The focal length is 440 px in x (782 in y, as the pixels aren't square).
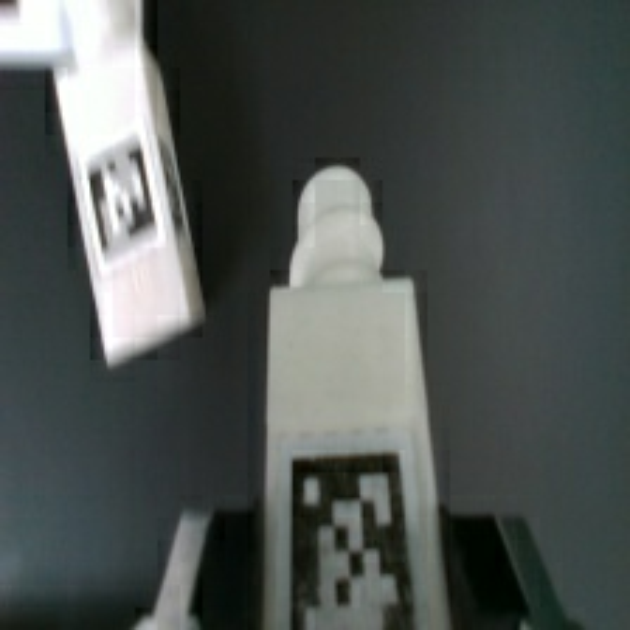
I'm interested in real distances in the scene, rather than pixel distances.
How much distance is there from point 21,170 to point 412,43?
0.164 meters

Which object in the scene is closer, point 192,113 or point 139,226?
point 139,226

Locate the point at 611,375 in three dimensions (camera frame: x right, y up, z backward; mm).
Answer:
(135, -17, -206)

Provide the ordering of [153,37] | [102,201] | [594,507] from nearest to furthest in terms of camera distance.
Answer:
[102,201] → [153,37] → [594,507]

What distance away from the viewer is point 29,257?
18.1cm

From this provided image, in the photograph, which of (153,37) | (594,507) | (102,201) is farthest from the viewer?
(594,507)

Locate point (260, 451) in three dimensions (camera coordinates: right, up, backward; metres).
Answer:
(-0.026, -0.034, -0.192)

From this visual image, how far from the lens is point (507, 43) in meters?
0.195

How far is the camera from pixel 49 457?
184mm

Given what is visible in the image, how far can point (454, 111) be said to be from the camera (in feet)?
0.634

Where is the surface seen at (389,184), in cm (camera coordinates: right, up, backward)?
(3.0, 3.1, -19.2)

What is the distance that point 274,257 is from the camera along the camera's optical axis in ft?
0.622

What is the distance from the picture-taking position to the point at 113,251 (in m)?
0.156

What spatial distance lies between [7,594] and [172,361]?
0.087m

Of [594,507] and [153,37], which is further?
[594,507]

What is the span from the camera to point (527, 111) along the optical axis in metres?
0.197

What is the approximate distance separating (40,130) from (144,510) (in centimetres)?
9.7

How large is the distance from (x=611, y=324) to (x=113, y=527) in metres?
0.227

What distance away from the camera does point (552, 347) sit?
20.2cm

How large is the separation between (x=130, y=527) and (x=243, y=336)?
66 mm

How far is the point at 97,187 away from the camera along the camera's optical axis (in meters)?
0.155

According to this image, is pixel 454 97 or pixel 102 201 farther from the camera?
pixel 454 97

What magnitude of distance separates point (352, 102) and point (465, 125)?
0.163 ft
